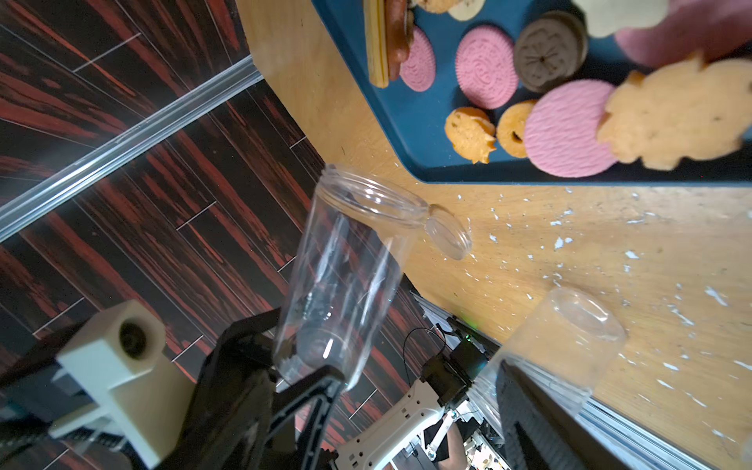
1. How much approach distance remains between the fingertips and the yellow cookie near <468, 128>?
About 12.5cm.
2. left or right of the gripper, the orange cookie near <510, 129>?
Right.
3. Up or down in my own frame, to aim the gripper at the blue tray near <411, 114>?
Up.
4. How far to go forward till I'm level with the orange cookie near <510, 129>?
About 11.0cm.
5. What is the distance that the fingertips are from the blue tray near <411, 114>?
About 21.7cm.
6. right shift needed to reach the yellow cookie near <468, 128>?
Yes.
